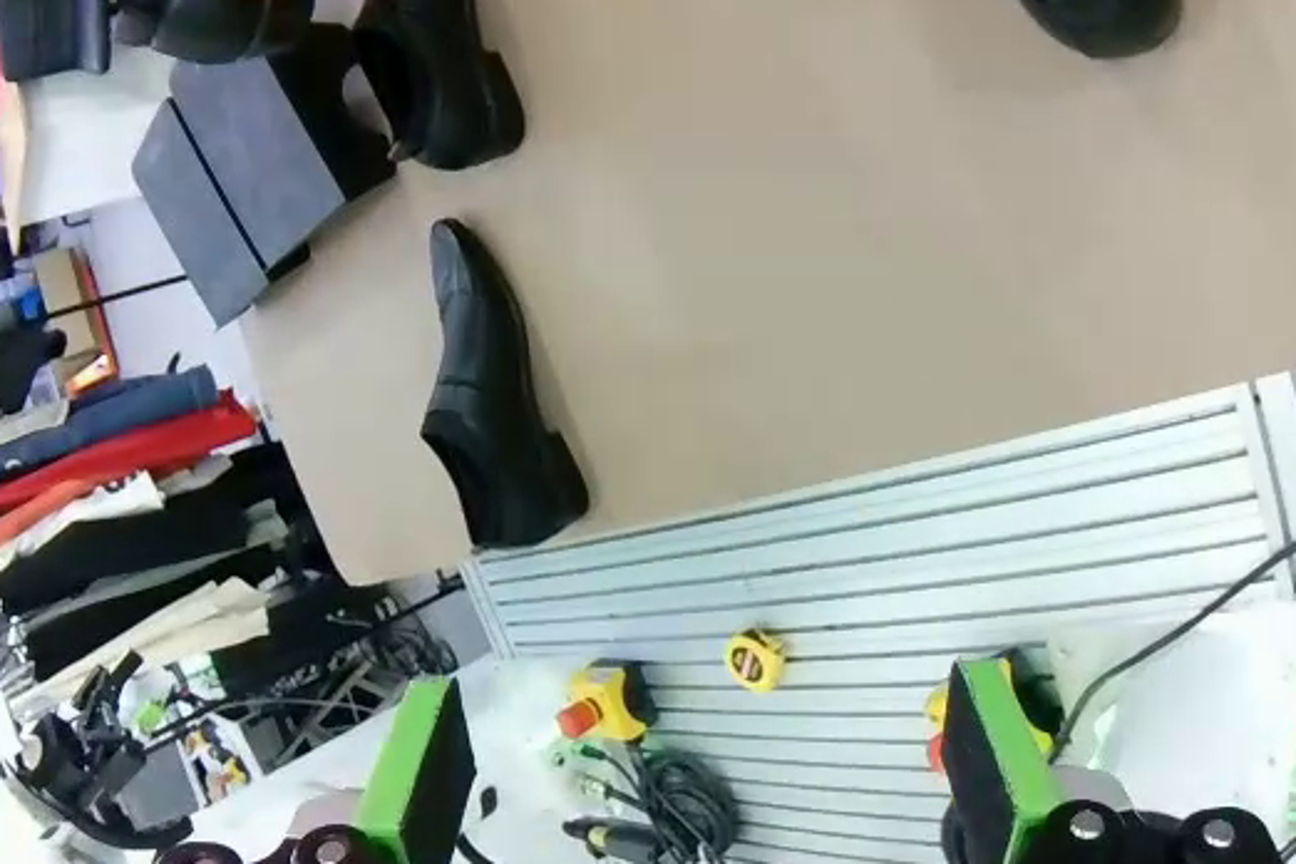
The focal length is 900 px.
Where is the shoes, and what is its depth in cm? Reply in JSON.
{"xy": [497, 403], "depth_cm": 67.9}
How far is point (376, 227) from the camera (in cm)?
82.0
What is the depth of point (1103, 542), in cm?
59.2
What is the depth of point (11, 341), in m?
1.61
